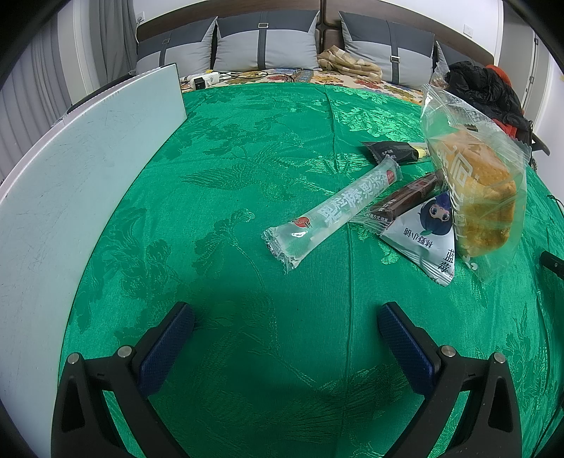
(1) depth from camera for the surface at (178, 204)
Solution: 15.9 cm
(2) depth from camera for the surface at (201, 325)
Solution: 10.5 cm
(3) depth from camera for the surface at (111, 303)
Solution: 10.7 cm
(4) depth from camera for the surface at (449, 226)
Solution: 10.3 cm
(5) depth from camera for the surface at (235, 291)
Solution: 11.8 cm
(6) depth from camera for the surface at (217, 319)
Solution: 10.8 cm
